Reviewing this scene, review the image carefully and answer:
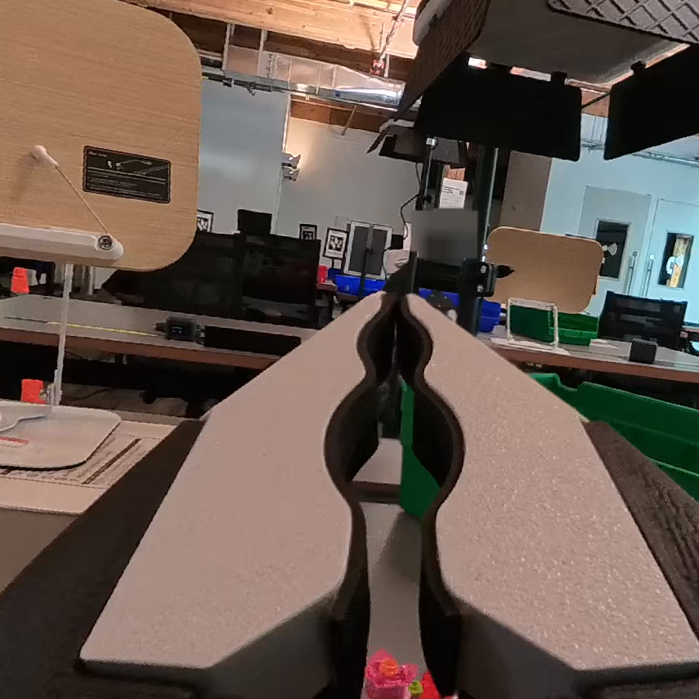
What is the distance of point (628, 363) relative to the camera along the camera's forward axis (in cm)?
184.0

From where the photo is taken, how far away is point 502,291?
6.432 feet

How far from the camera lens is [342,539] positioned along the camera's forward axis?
78mm

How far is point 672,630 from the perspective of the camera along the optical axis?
2.54 inches

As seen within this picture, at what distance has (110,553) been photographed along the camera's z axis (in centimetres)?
7.8

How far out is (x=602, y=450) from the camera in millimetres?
88

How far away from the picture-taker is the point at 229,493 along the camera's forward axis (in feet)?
0.28

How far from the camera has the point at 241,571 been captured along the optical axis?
75mm
